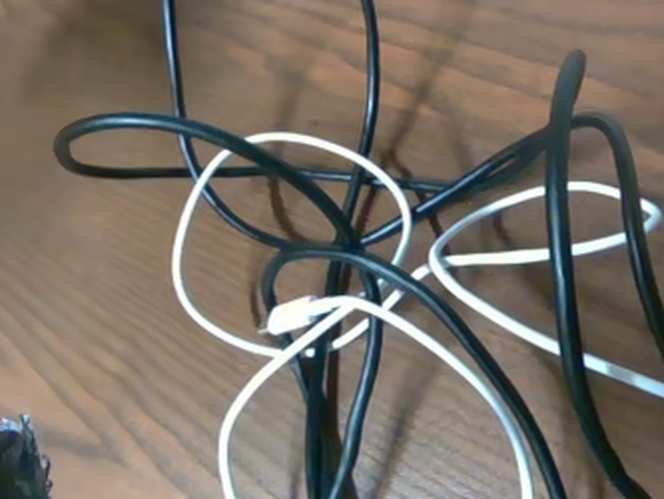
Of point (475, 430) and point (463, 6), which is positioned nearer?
point (475, 430)

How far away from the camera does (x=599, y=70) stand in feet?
0.781

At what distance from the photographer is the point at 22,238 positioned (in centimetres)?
34.2

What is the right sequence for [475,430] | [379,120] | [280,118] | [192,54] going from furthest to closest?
1. [192,54]
2. [280,118]
3. [379,120]
4. [475,430]

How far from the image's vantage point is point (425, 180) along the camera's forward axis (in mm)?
250

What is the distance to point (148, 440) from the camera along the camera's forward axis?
0.848 feet

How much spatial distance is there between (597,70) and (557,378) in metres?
0.117

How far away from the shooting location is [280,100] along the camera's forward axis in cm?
30.2

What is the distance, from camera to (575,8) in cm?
25.4

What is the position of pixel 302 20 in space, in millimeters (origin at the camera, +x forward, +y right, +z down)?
(317, -14, -112)

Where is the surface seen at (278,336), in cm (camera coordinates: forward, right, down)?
(25.0, -2.0, 3.3)

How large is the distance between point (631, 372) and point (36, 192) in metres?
0.304

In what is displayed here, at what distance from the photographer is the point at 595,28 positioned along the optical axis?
246 millimetres

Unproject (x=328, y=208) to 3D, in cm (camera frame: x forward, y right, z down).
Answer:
(24.2, -0.1, -1.5)

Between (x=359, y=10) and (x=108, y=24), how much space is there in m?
0.170

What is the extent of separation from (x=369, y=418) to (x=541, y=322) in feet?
0.218

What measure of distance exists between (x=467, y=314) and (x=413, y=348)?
2.2cm

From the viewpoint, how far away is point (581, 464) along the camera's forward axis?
190 mm

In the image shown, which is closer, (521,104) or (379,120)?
(521,104)

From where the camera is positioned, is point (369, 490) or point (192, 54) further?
point (192, 54)

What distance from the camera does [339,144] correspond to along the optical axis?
0.277 metres

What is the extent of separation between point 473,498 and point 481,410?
0.027 m

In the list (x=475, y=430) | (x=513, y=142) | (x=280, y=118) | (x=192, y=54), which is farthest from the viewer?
(x=192, y=54)
